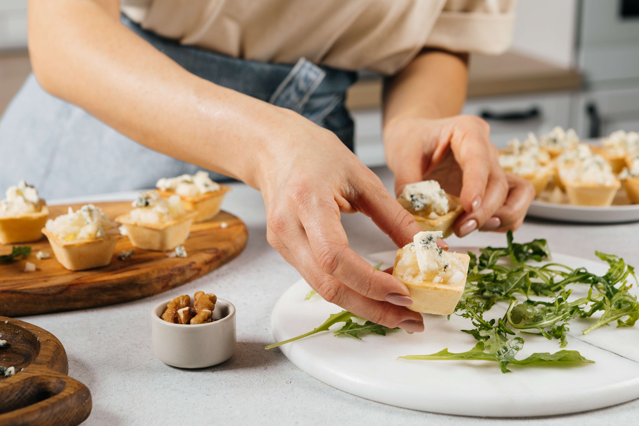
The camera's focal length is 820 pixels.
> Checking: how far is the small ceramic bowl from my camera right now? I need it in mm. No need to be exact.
518
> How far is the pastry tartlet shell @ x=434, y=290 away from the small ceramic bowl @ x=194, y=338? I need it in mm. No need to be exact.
155
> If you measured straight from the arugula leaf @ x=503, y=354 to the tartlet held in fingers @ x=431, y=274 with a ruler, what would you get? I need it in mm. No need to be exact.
67
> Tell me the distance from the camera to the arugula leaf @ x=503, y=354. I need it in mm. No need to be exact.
514
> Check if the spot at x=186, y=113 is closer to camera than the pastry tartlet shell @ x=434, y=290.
no
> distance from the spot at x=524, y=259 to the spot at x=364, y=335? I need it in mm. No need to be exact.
198
